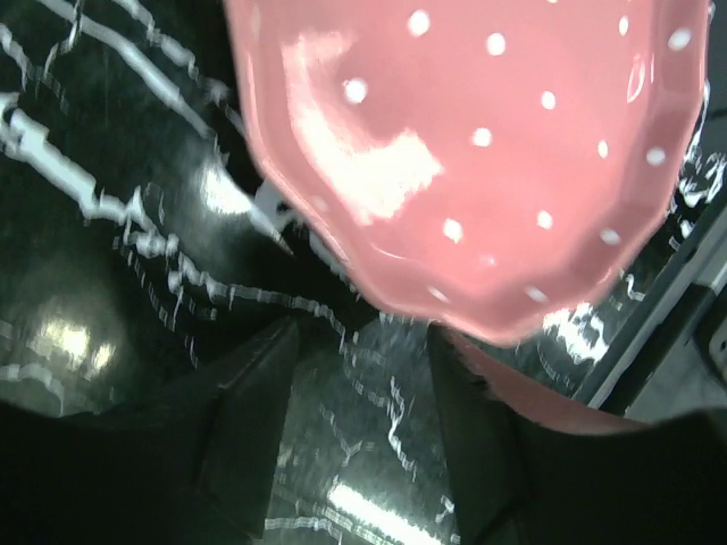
Give the 3D distance separating point (573,324) and point (28,372). Report lengths in millimeters. Reply in plain English.
Close to 216 millimetres.
Measure the straight-line distance from point (78,130) to point (453,178). Report lengths in millimeters. Reply in plain English.
~118 millimetres
Find the distance between point (573,324) and the camera. Report lengths in millimeters. Reply in plain English.
I'd say 215 millimetres.
Estimate depth: point (189,32). Report lengths in millimeters. Reply in plain English.
Depth: 123 millimetres.
I'm trying to figure out if point (680,410) or point (453,178) is closer to the camera. Which? Reply in plain English.
Point (453,178), by the look of it.
the depth at point (28,372)? Report lengths in millimeters. Reply in plain English.
It's about 122 millimetres away.
